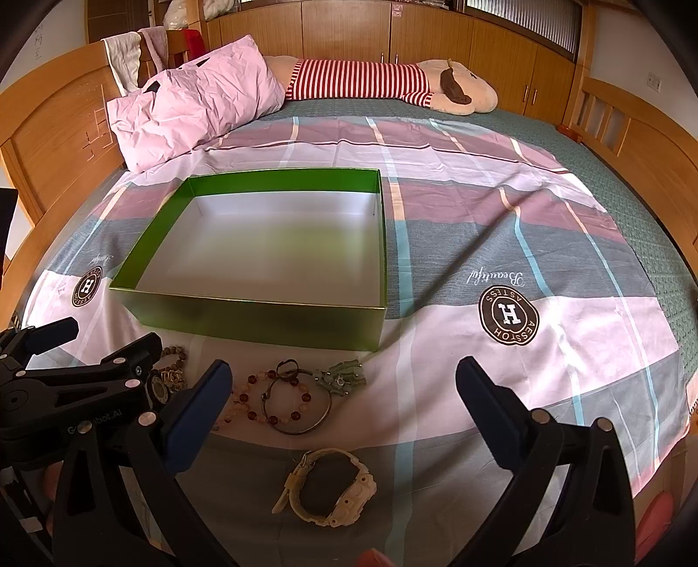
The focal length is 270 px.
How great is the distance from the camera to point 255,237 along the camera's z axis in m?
0.343

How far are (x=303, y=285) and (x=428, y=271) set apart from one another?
0.145 meters

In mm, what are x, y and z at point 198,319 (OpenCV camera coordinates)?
(-132, 31, 218)

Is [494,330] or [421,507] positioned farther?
[494,330]

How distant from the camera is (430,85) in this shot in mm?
762

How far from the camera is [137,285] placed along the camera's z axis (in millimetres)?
240

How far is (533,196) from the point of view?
0.405 metres

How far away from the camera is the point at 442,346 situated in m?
0.247

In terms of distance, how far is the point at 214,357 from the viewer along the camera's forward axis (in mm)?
239

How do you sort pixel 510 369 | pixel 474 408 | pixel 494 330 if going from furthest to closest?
pixel 494 330
pixel 510 369
pixel 474 408

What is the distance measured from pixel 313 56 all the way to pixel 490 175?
995mm

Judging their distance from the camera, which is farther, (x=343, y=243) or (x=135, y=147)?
(x=135, y=147)

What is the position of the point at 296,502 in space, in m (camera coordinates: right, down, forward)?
(-0.036, 0.163, 0.150)

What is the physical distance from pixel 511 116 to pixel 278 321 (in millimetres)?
1381

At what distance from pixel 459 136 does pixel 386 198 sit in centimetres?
42.3

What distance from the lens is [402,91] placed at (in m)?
0.807

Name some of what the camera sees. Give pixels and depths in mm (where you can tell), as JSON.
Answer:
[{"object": "plaid sheet", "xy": [523, 271], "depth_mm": 307}, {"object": "metal bangle", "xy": [299, 405]}, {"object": "cream watch", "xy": [331, 493], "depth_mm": 165}, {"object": "pink pillow", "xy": [191, 104], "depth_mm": 505}, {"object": "striped plush toy", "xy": [392, 85], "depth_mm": 799}]

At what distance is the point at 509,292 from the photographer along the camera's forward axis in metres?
0.286
